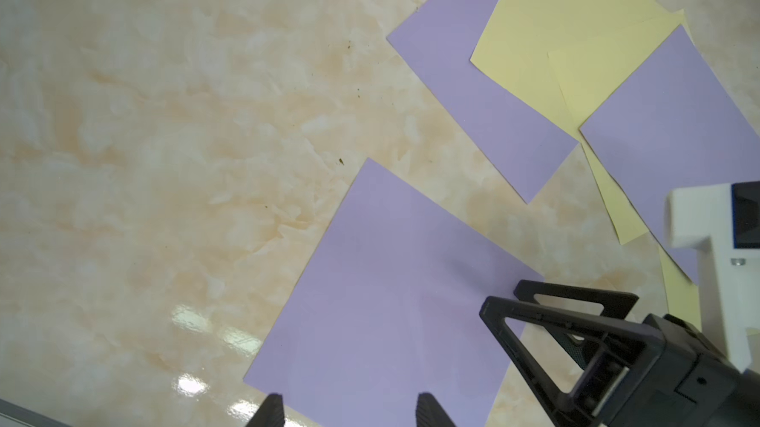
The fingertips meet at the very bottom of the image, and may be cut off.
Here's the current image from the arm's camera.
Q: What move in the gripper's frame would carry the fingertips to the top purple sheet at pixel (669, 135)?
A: right: 344 millimetres, up: 51 millimetres and forward: 265 millimetres
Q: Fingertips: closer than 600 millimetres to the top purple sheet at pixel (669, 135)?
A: yes
